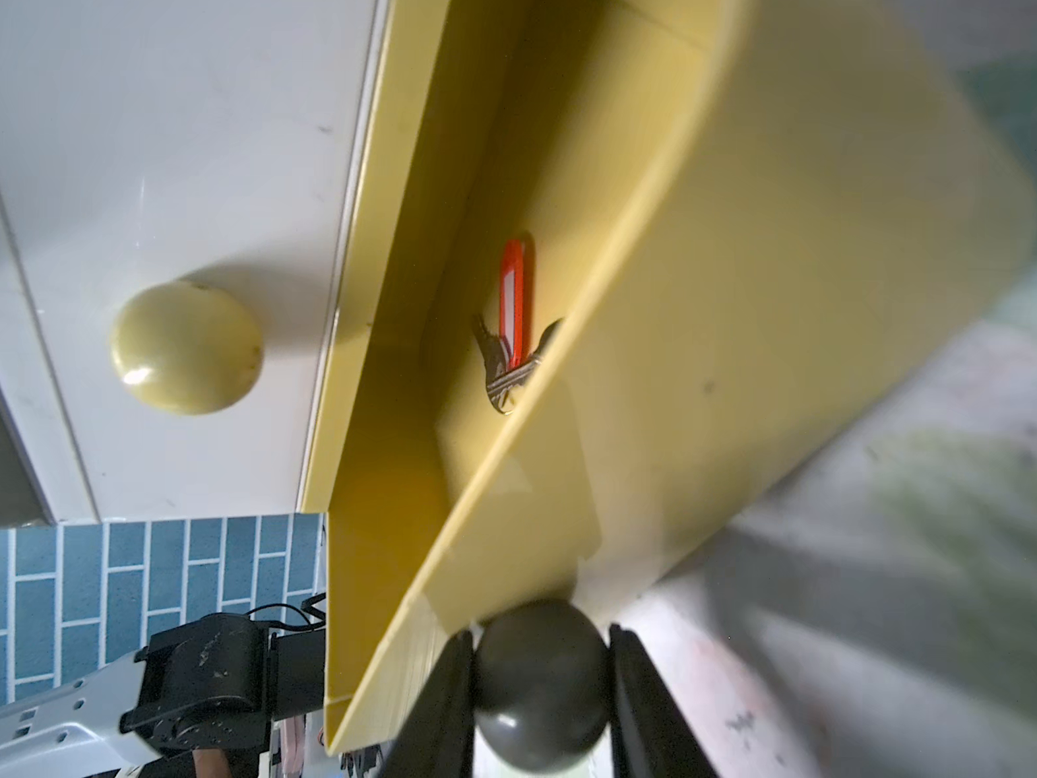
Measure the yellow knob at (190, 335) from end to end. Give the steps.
True size ≈ 2.7 cm
Endpoints: (167, 411), (206, 285)
Apparent size = √((206 - 167)² + (411 - 285)²) = 132 px
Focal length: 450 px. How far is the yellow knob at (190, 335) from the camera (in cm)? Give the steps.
Depth = focal length · true size / apparent size = 450 · 2.7 / 132 = 9.2 cm
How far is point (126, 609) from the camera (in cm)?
58.0
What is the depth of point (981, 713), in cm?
6.2
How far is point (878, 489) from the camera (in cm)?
7.4
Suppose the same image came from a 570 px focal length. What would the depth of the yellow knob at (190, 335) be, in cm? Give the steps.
Depth = focal length · true size / apparent size = 570 · 2.7 / 132 = 11.7 cm
